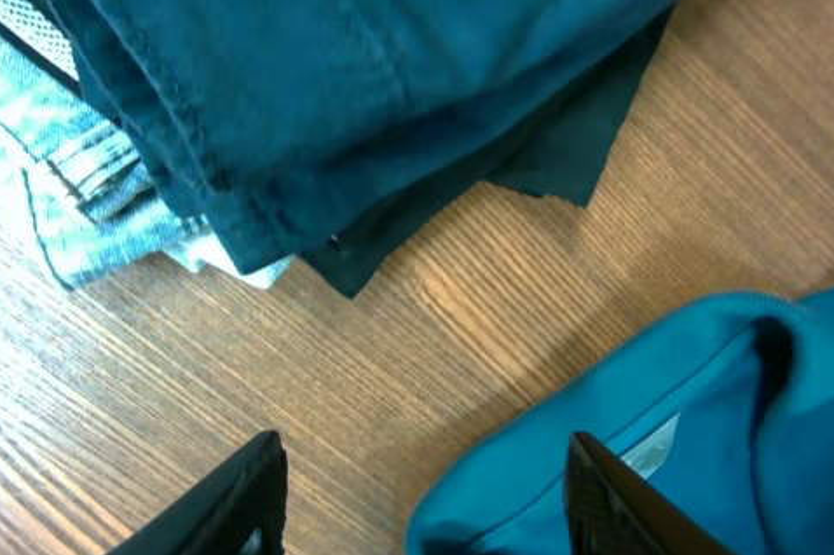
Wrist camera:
Operator: Is the blue fabric @ column 822, row 388 on the gripper's right or left side? Format: JSON
Robot: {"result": "right"}
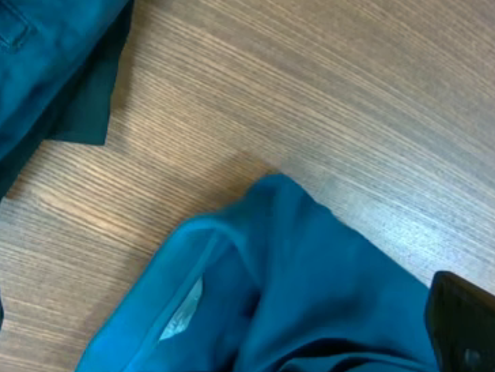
Operator: Is the blue fabric @ column 263, row 240 on the gripper's right or left side? Format: JSON
Robot: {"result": "right"}
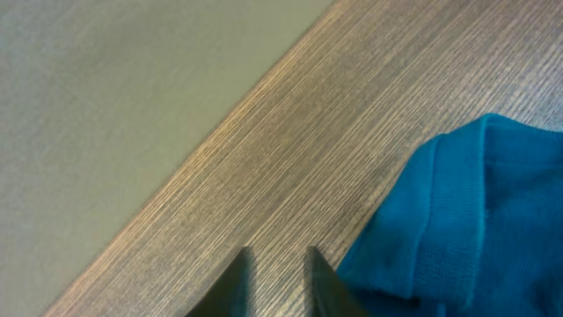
Operator: Is the blue fabric @ column 489, row 168 on the gripper's right or left side? Format: JSON
Robot: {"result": "right"}
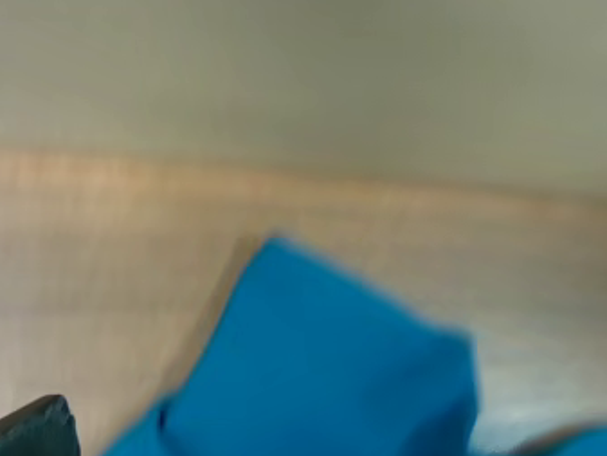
Operator: Is the blue fabric @ column 303, row 444 on the gripper's right or left side? Format: JSON
Robot: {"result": "left"}
